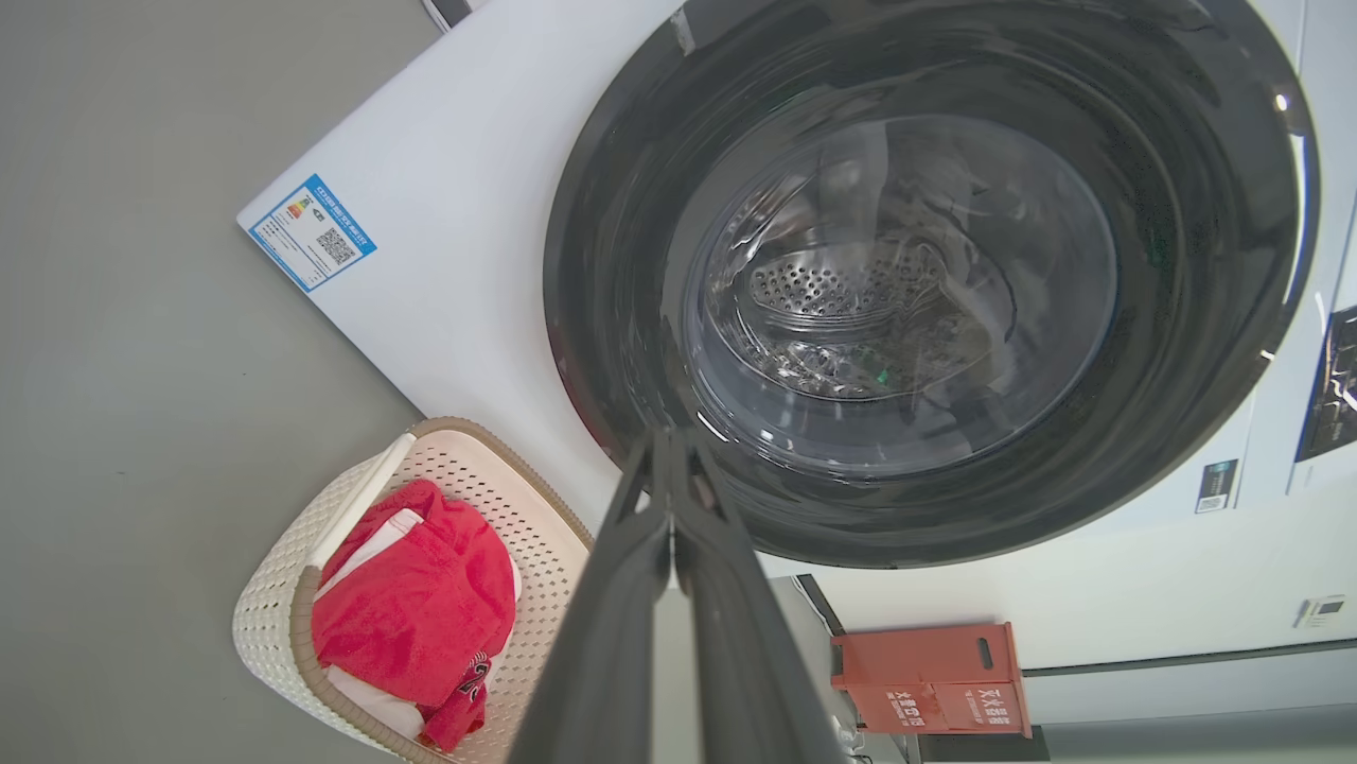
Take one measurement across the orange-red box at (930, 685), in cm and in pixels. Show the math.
Actual span ≈ 36.6 cm
Opposite edges: (847, 691), (1020, 679)
Apparent span = √((1020 − 847)² + (691 − 679)²) = 173 px
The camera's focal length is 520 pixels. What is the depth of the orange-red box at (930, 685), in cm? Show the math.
Depth = focal length × actual span ÷ apparent span = 520 × 36.6 ÷ 173 = 110.0 cm
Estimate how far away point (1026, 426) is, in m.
0.397
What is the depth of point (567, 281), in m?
0.369
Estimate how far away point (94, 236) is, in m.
0.360
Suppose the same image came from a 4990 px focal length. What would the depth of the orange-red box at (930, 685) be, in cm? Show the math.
Depth = focal length × actual span ÷ apparent span = 4990 × 36.6 ÷ 173 = 1055.7 cm
